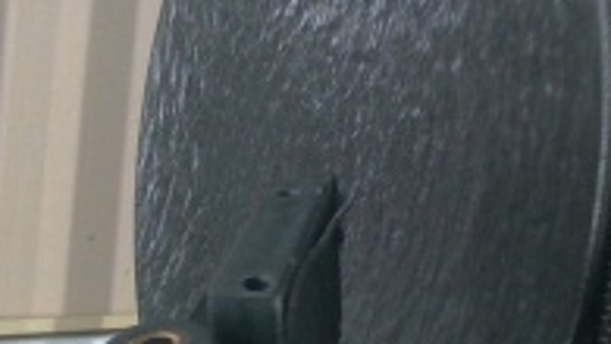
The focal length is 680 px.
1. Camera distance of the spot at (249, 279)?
0.078 m
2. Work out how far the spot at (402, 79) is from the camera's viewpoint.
0.150 m
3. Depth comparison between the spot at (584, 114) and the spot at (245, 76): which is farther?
The spot at (245, 76)
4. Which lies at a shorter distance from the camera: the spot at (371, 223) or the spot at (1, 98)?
The spot at (371, 223)
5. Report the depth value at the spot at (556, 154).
0.102 m
